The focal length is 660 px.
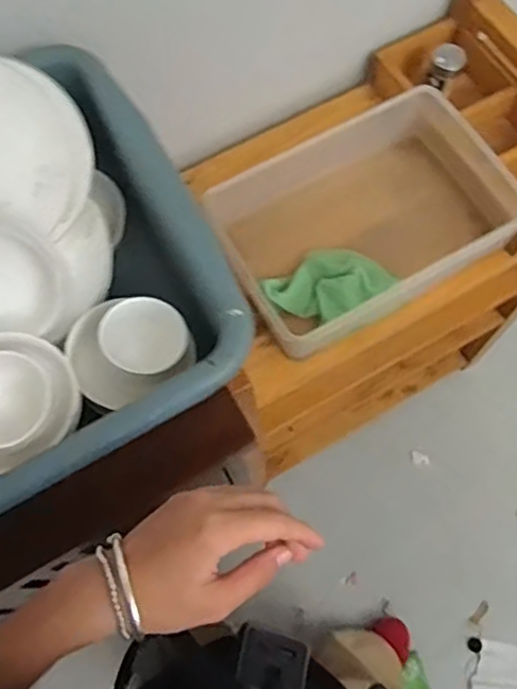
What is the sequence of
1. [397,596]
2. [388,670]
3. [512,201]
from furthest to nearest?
[397,596], [388,670], [512,201]

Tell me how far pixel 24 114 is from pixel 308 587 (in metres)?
1.214

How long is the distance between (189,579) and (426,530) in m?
1.243

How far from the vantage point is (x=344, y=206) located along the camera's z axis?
3.033 feet

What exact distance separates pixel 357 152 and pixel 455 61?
0.201 metres

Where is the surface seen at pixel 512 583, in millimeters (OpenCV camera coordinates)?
(568, 530, 1514)

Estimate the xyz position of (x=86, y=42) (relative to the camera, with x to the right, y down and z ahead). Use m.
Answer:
(-0.207, -0.364, 0.766)

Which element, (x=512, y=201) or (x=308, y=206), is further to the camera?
(x=308, y=206)

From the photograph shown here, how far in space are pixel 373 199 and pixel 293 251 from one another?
0.134 metres

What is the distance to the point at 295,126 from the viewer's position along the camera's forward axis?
3.228 ft

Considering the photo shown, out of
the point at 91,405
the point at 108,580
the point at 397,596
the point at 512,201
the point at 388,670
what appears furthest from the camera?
the point at 397,596

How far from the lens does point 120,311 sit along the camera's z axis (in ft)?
1.871

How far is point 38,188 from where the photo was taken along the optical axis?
0.603 meters

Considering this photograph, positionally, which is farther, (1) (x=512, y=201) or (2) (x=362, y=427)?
(2) (x=362, y=427)

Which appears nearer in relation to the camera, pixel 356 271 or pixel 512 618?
pixel 356 271

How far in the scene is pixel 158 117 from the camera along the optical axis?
0.922 metres

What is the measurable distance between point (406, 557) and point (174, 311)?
44.24 inches

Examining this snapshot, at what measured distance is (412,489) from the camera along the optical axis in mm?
1533

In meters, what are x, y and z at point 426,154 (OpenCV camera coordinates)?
(0.234, -0.266, 0.898)

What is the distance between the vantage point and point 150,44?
83.7cm

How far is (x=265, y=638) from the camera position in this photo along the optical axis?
503 mm

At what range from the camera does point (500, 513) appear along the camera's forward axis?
1.534 m

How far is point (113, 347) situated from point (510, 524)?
4.137ft
